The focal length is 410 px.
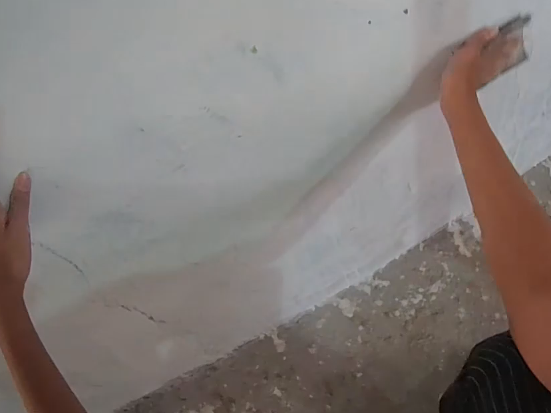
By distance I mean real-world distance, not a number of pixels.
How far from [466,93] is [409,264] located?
0.507 metres

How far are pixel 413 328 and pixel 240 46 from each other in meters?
0.652

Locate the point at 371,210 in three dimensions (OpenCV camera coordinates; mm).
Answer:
(153, 7, 645)

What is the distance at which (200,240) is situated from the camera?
20.06 inches

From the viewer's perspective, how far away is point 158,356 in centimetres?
71.0

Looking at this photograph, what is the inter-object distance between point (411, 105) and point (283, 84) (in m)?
0.186

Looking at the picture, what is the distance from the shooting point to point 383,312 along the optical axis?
80.2 cm

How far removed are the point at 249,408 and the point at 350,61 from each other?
69.4 centimetres

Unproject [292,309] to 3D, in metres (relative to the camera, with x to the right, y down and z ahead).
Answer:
(0.028, 0.204, 0.805)

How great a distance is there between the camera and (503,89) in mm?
527

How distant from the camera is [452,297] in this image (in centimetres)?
77.2

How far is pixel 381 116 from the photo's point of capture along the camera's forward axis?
1.560ft

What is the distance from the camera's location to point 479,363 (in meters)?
0.304

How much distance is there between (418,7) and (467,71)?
0.305 ft

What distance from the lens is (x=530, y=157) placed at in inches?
30.59

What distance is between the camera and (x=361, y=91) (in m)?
0.428

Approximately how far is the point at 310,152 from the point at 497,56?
27.7 centimetres

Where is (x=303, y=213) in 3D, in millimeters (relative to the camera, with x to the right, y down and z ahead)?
(39, 9, 570)
